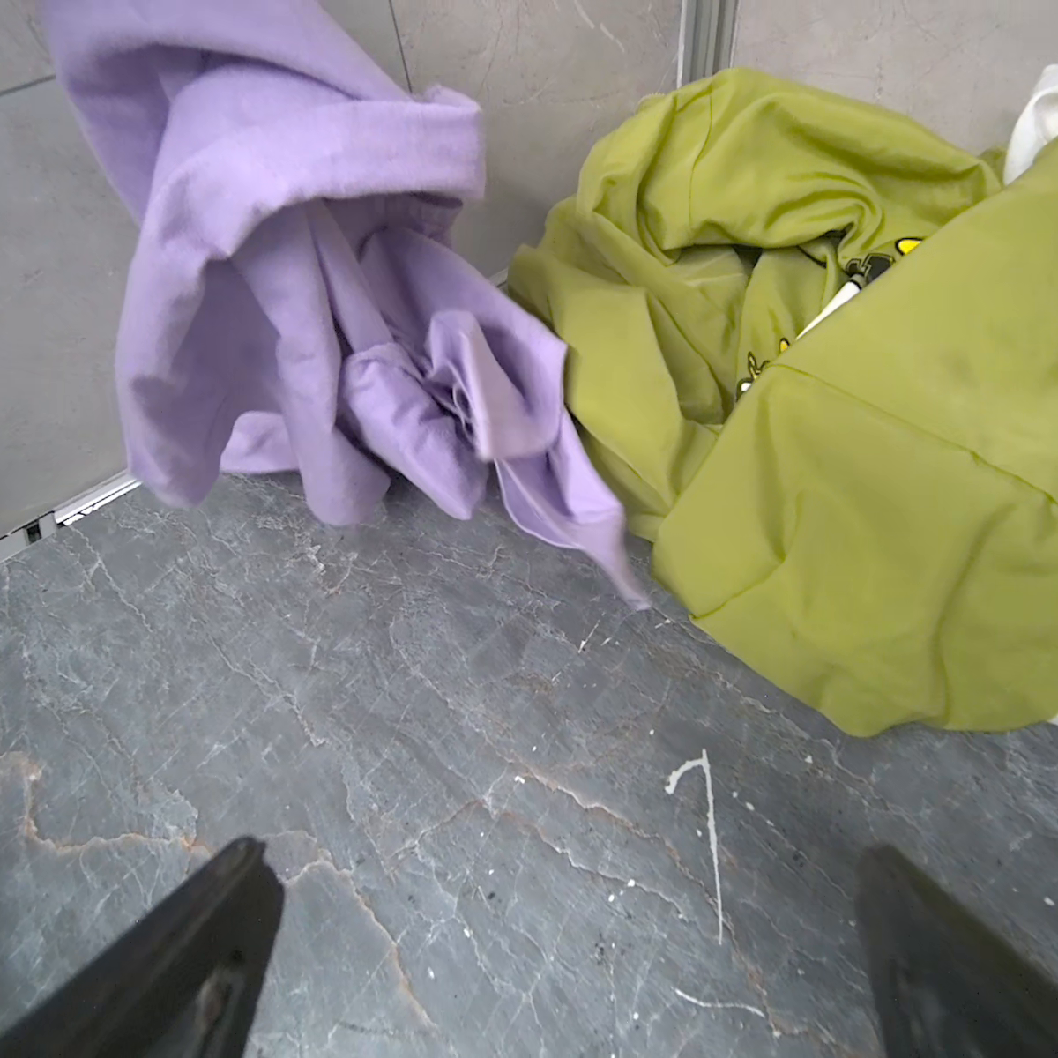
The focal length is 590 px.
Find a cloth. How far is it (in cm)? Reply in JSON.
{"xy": [920, 494], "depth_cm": 22.5}
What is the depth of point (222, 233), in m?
0.192
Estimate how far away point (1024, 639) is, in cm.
23.1
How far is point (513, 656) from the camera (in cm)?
30.7
